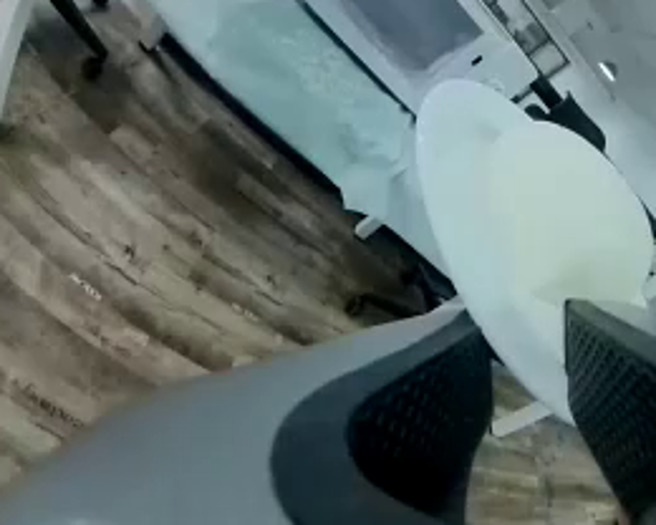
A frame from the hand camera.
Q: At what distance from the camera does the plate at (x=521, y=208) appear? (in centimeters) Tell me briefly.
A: Approximately 11.8 cm.
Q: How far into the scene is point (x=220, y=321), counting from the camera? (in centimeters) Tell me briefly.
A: Somewhere near 112.7 cm.
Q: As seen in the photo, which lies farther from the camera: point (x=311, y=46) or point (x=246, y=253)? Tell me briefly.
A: point (x=246, y=253)
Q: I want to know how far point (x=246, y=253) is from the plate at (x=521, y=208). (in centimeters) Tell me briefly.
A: It's about 120.3 cm.
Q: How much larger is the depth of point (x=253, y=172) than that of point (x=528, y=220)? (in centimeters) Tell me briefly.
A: Looks like 133.0 cm.
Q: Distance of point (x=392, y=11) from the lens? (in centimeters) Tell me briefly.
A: Depth: 57.1 cm.
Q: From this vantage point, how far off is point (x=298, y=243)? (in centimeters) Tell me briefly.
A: Estimated at 143.3 cm.
